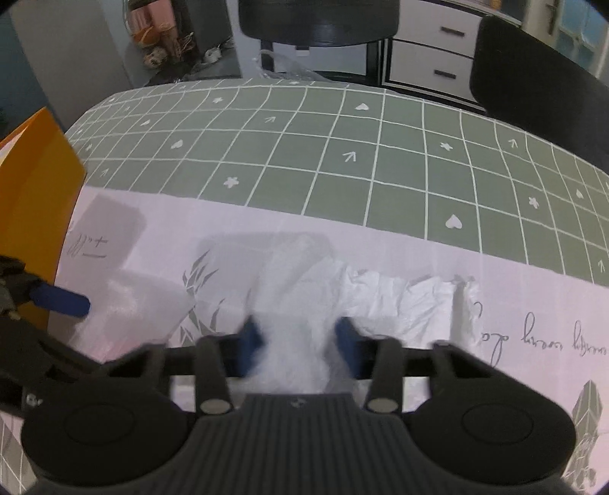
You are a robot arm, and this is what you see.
please estimate depth for the pouch at pixel (144, 304)
No need to be exact.
186 mm

How far back from the lens is the surface at (158, 130)? No need to be exact.
305 mm

the depth at the surface at (538, 239)? No need to be exact.
185 mm

How far off is the white wad at pixel (400, 300) from whoever took this picture? No need to be exact.
174 mm

closest to cam between the surface at (398, 368) and the surface at (203, 115)?
the surface at (398, 368)

Please tell me the depth of the surface at (488, 112) as seen from the camera. No need to be exact.
333 mm

I'd like the distance from the camera to the surface at (495, 324). No need to be exact.
157 mm

